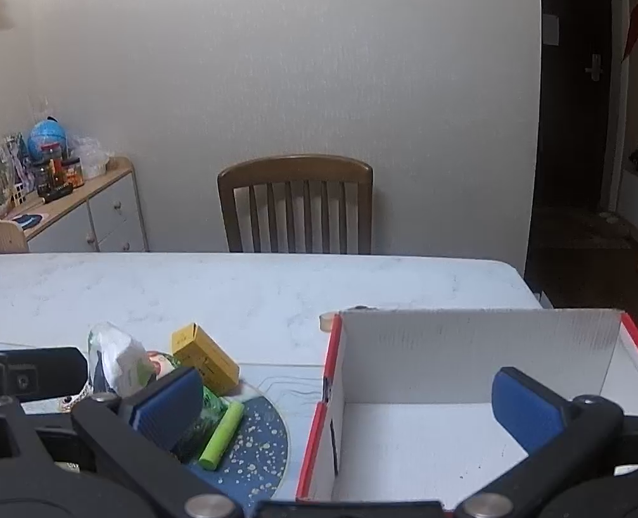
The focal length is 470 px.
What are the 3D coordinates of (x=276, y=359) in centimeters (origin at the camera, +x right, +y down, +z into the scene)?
(-5.1, 11.7, 54.5)

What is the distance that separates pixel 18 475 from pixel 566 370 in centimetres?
46.9

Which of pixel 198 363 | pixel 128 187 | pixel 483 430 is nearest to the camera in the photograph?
pixel 483 430

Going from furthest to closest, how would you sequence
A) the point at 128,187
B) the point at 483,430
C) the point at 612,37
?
1. the point at 612,37
2. the point at 128,187
3. the point at 483,430

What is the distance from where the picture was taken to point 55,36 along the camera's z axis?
4.234 ft

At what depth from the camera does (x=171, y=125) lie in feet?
4.598

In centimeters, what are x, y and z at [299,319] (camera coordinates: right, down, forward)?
(-2.6, 8.0, 62.3)

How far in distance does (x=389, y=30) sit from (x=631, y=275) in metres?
1.890

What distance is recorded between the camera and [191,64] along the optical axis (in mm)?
1317

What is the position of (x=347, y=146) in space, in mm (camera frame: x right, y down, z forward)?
(83, -337, 1387)

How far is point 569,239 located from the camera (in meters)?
2.541

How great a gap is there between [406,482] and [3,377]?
1.091 ft

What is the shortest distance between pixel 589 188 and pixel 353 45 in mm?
2359

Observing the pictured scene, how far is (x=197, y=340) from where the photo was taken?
18.28 inches

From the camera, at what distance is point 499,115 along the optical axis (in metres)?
1.302

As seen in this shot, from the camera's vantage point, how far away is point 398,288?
67.7 centimetres

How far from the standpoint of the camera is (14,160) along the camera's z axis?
3.989 feet

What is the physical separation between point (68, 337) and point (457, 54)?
121.7 centimetres

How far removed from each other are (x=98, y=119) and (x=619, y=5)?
2996 millimetres

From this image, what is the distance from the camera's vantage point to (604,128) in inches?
104.96

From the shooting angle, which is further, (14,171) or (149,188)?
(149,188)

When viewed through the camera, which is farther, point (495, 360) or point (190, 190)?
point (190, 190)
